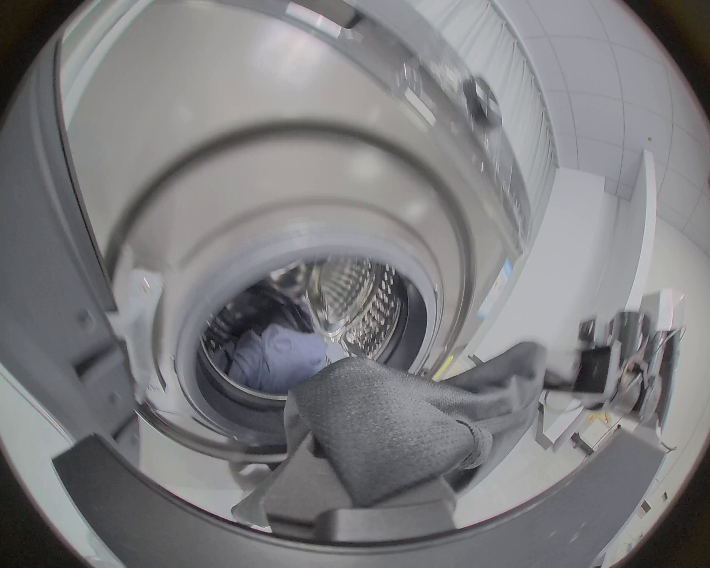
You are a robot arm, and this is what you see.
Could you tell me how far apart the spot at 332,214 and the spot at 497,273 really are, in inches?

12.0 in.

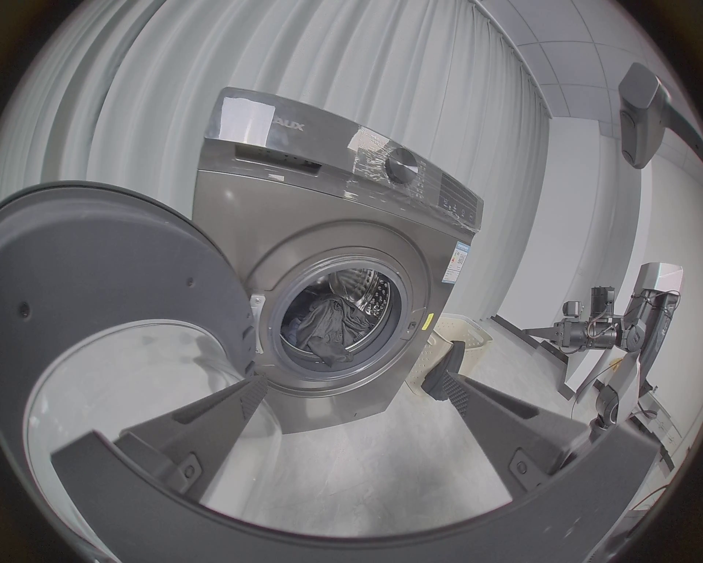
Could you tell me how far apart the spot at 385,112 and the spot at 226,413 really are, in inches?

42.5 in.

